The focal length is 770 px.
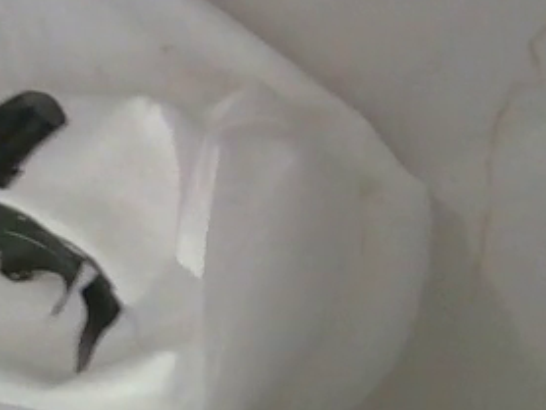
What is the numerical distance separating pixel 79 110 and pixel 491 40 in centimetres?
14.9

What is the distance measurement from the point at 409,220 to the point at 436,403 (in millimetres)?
62

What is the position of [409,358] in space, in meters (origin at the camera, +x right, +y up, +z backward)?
(0.046, -0.052, -0.267)

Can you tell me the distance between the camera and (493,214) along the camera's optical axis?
0.265 metres

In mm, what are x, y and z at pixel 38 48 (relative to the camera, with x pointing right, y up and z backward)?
(-109, 73, -350)

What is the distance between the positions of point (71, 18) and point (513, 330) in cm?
22.8

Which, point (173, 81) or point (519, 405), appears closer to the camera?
point (519, 405)

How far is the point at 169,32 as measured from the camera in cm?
32.4

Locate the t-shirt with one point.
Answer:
[285, 265]

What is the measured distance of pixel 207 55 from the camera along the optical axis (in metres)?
0.315

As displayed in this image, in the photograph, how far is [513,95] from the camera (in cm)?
26.8

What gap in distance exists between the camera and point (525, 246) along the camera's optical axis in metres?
0.259

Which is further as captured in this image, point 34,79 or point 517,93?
point 34,79

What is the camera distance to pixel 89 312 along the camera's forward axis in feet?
1.025

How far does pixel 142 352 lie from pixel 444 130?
0.140 m

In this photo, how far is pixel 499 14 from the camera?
10.80 inches

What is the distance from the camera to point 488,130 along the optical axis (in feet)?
0.885

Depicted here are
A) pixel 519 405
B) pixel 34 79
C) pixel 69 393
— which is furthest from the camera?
pixel 34 79
